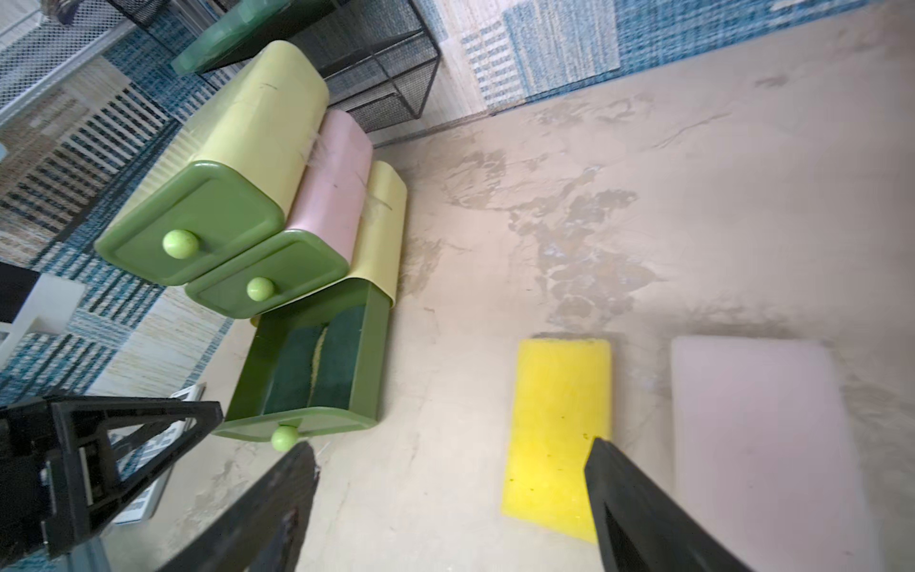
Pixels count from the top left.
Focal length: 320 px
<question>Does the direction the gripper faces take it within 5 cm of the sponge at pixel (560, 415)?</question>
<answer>no</answer>
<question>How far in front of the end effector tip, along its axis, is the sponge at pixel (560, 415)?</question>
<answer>100 mm</answer>
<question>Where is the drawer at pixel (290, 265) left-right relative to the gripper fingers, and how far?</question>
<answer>left 162 mm</answer>
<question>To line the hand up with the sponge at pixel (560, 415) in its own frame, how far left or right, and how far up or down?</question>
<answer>right 75 mm / down 89 mm</answer>
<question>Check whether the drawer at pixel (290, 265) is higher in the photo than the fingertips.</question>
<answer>yes</answer>
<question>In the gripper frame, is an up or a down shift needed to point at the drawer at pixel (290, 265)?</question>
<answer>down</answer>
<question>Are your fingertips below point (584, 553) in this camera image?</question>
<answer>no</answer>
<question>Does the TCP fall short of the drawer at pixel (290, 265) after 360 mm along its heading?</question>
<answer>no</answer>
